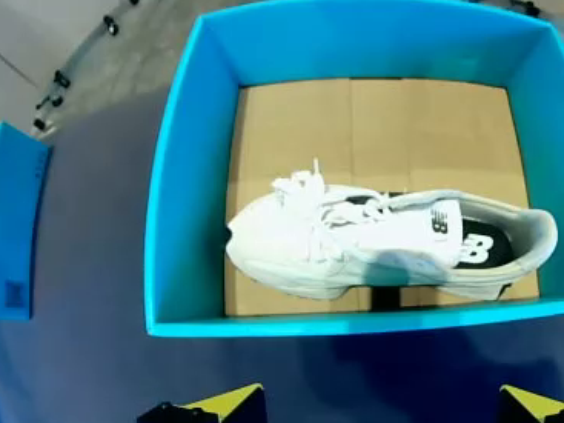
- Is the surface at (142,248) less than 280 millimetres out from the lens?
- no
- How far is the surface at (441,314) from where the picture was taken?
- 17.0 centimetres
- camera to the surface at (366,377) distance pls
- 29.1 centimetres
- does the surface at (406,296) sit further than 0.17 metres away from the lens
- yes
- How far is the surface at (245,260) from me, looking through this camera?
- 28.9 centimetres
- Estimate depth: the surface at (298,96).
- 39.2 centimetres
